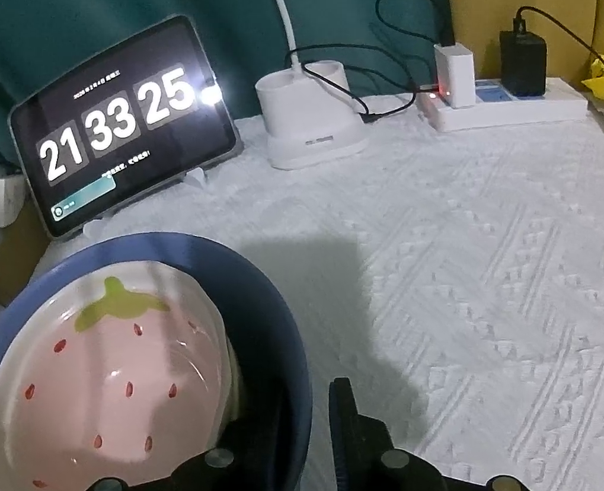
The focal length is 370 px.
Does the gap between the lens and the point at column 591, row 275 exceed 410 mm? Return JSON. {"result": false}
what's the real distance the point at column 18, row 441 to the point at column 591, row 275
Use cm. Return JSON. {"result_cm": 33.0}
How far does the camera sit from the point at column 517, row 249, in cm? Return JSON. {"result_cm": 21.7}
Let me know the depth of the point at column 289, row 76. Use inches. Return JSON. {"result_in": 13.6}
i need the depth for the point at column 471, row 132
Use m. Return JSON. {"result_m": 0.324}
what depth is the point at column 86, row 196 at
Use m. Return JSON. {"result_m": 0.354}
